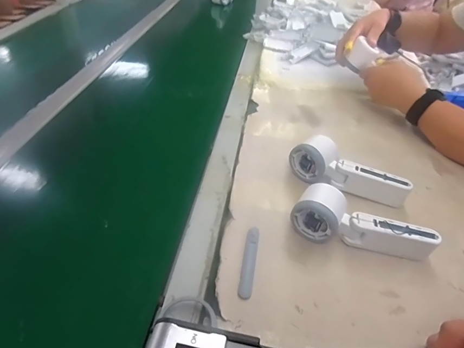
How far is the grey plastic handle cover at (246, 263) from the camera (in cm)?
39.2
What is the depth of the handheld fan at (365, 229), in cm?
40.1
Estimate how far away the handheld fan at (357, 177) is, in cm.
48.7
